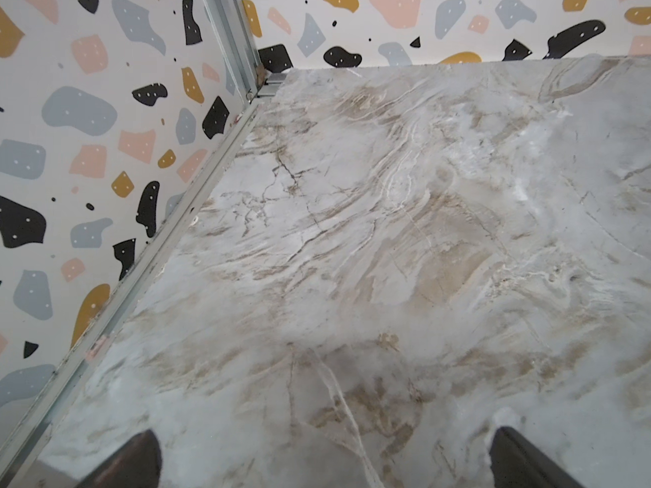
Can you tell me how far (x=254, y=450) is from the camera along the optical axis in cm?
17.5

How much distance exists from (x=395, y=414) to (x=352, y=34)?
0.400 meters

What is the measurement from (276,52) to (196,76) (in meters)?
0.115

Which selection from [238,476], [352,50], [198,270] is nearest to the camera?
[238,476]

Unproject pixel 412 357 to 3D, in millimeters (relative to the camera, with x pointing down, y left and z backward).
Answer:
(61, -50, -190)

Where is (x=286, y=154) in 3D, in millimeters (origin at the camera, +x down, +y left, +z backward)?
(-81, 38, -332)

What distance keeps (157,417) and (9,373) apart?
154 mm

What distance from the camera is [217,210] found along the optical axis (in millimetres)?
299

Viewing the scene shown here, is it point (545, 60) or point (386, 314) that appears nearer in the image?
point (386, 314)

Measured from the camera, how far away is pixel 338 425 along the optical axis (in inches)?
6.87

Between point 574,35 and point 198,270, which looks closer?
point 198,270

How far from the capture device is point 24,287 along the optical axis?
260 millimetres

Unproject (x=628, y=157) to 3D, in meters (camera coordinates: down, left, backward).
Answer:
(-0.060, -0.226, -0.252)

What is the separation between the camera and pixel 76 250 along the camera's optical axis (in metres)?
0.294

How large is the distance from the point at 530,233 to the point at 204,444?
9.33 inches

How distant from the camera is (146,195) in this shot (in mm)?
356

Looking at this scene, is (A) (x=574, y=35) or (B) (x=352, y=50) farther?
(B) (x=352, y=50)

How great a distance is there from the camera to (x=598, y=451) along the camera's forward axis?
0.487ft

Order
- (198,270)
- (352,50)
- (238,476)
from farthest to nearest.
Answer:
(352,50), (198,270), (238,476)

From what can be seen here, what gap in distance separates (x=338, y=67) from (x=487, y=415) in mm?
410

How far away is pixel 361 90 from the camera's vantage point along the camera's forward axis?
0.379 metres

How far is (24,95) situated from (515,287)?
0.365 meters

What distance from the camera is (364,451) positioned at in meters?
0.165
